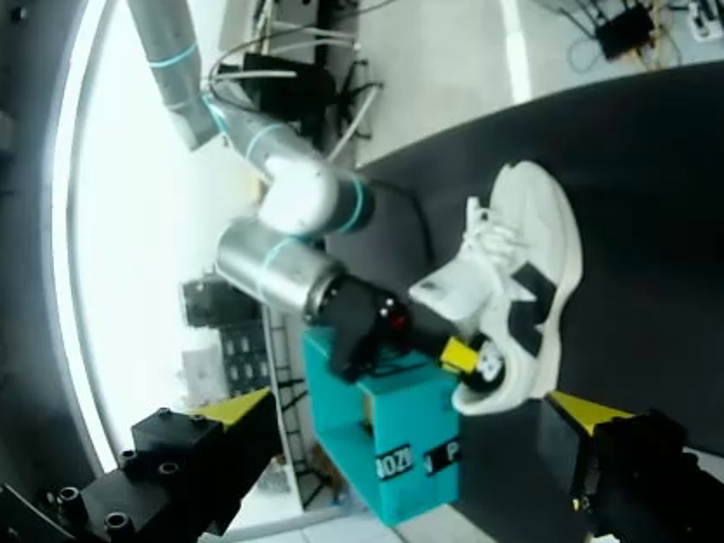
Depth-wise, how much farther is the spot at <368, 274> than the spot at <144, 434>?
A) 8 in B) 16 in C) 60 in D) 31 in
D
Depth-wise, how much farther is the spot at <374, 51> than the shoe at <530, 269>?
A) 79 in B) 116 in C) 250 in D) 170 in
A
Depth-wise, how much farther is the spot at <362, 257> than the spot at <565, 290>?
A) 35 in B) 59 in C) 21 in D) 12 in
C
